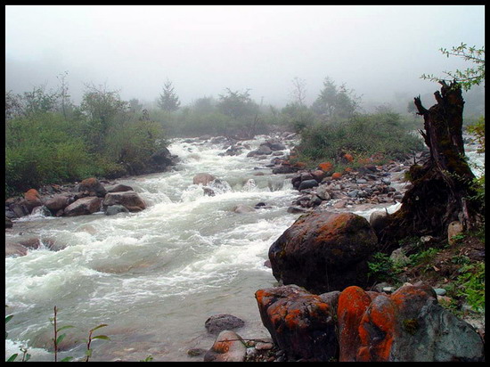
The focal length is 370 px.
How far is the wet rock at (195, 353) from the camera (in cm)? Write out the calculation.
Edges: (187, 352), (206, 351)
Actual size ≈ 22.2 cm
Apparent size = sqrt((206 - 187)^2 + (352 - 351)^2) = 19 px
Depth = focal length * actual size / apparent size = 370 * 22.2 / 19 = 432.3 cm
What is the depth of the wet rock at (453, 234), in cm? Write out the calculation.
Edges: (453, 221), (453, 243)
Actual size ≈ 28.6 cm
Apparent size = 243 - 221 = 22 px
Depth = focal length * actual size / apparent size = 370 * 28.6 / 22 = 481.0 cm
